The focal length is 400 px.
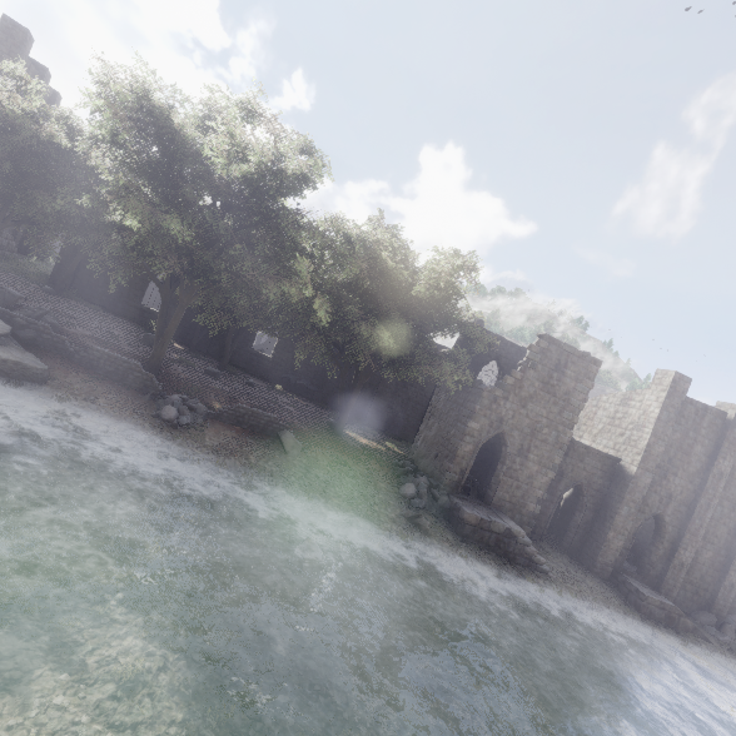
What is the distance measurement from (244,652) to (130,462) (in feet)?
22.4

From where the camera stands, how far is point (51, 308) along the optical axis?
783 inches

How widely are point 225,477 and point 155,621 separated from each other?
587 cm

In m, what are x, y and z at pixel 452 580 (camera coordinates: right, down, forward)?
(3.20, 8.00, 14.94)

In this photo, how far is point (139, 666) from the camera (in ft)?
23.2

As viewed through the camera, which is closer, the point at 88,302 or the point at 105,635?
the point at 105,635

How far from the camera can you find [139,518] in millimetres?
10446

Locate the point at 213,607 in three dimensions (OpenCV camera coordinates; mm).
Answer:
(-3444, 5358, 8985)

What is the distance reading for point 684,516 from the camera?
78.5ft

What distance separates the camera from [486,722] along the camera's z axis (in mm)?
9355

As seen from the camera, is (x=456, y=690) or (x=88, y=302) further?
(x=88, y=302)

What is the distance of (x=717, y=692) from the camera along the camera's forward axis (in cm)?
1726

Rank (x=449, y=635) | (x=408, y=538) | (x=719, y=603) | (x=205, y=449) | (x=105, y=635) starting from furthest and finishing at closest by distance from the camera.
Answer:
(x=719, y=603) → (x=408, y=538) → (x=205, y=449) → (x=449, y=635) → (x=105, y=635)

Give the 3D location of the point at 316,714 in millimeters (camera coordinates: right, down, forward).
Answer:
(-991, 6650, 7654)

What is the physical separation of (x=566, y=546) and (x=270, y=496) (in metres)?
19.2

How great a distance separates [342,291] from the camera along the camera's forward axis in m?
21.2

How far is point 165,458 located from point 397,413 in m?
23.3

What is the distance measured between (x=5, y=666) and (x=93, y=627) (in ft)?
4.29

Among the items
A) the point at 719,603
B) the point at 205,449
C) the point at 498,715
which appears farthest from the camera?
the point at 719,603

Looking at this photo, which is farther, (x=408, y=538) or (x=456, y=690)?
(x=408, y=538)

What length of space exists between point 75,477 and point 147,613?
471 cm

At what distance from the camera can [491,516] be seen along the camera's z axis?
1925 centimetres

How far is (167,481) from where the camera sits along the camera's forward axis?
1224 cm
